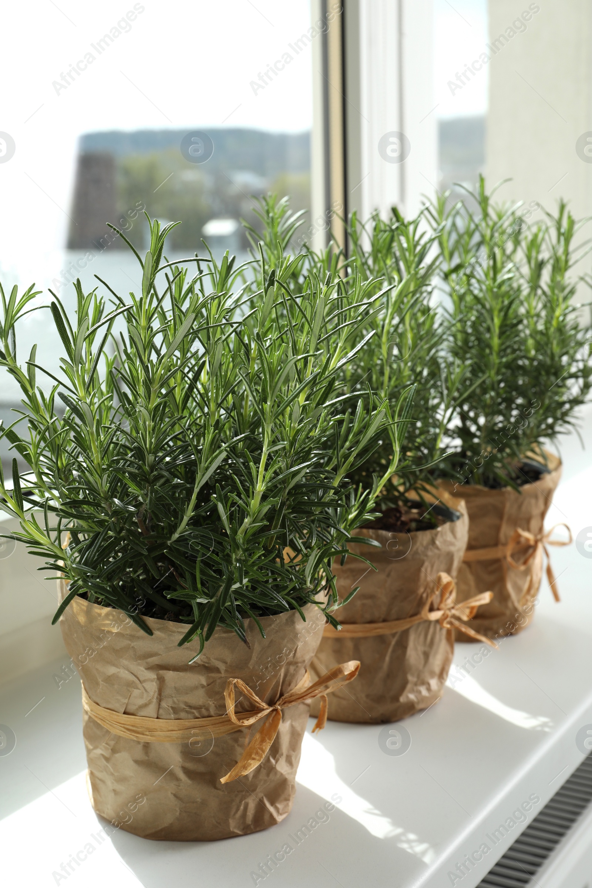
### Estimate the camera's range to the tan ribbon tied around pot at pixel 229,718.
591 millimeters

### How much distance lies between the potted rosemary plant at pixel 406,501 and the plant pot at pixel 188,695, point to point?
231 millimeters

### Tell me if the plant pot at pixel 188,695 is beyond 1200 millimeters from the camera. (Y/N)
N

